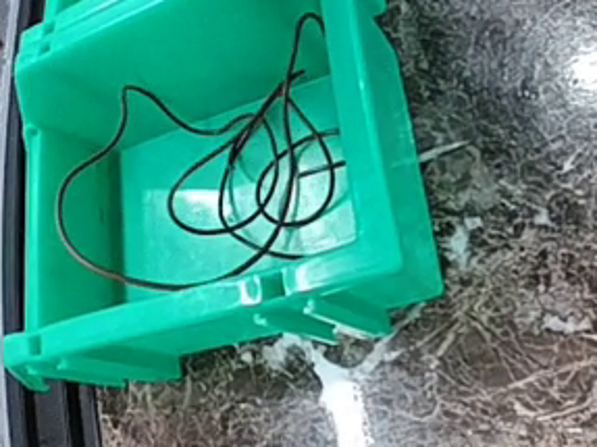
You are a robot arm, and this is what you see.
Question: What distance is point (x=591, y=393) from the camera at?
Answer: ~21.0 centimetres.

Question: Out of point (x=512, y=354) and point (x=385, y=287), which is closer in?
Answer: Point (x=385, y=287).

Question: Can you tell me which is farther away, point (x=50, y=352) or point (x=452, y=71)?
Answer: Point (x=452, y=71).

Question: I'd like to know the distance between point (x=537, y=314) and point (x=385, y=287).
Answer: ~6.7 centimetres.

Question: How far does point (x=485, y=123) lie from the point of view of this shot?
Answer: ~25.3 centimetres.

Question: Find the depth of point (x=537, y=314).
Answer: ~22.6 centimetres.

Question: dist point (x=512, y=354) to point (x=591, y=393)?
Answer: ~3.0 centimetres.

